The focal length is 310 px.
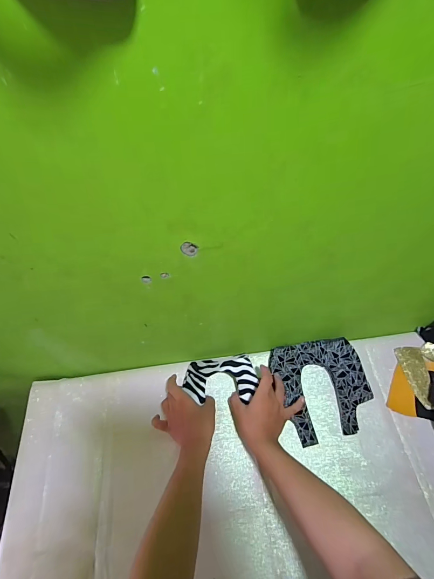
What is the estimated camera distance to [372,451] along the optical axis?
528 millimetres

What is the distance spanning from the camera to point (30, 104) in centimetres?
22.6

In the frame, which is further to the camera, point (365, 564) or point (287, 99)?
point (365, 564)

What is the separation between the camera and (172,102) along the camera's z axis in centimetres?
23.2

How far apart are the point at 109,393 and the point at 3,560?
0.281 meters

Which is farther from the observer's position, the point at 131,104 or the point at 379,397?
the point at 379,397

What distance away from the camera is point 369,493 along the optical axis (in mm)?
497

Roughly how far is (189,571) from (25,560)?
30.6cm

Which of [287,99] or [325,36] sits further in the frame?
[287,99]

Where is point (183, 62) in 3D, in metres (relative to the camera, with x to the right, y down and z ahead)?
(-0.022, -0.150, 0.214)

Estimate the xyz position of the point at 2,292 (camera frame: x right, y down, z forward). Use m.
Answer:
(-0.268, 0.004, 0.395)

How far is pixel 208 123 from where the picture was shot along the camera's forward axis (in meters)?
0.246

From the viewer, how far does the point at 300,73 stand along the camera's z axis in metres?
0.227

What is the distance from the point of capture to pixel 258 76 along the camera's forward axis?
0.742 ft

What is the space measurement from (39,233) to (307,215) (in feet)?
0.932

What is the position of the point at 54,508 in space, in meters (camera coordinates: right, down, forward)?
(-0.272, 0.366, 0.508)

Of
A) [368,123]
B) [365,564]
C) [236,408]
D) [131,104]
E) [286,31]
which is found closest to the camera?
[286,31]

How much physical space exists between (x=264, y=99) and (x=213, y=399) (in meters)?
0.484

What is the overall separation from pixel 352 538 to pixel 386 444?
0.260m

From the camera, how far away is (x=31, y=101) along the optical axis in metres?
0.224

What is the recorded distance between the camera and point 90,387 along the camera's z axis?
2.005 ft

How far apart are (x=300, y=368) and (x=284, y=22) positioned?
524mm

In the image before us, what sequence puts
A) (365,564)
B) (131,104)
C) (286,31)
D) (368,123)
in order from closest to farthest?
(286,31), (131,104), (368,123), (365,564)
